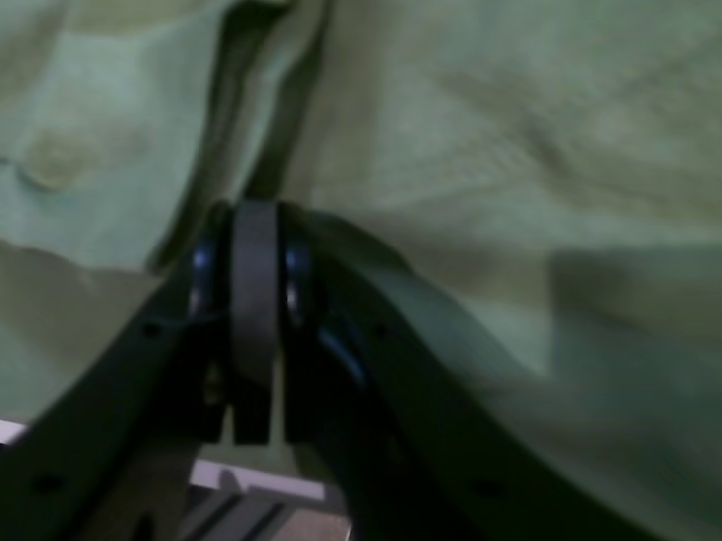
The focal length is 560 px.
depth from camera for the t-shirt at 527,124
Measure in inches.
4.3 inches

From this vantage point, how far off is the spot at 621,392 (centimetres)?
11.4 centimetres

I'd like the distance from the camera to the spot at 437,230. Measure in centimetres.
11.7 centimetres

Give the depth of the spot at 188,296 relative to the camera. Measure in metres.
0.088 metres

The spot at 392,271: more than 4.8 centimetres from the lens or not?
yep

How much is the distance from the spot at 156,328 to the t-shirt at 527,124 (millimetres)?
75 millimetres

